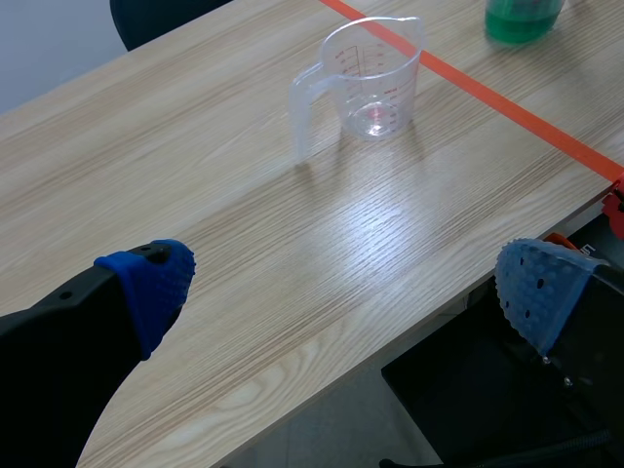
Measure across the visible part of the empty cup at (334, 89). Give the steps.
Real size ≈ 11.4 cm
Endpoints: (289, 95), (416, 79)
Size in pixels = √((416 − 289)² + (95 − 79)²) = 128 px
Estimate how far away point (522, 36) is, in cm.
42.1
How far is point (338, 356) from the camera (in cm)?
28.4
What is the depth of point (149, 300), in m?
0.093
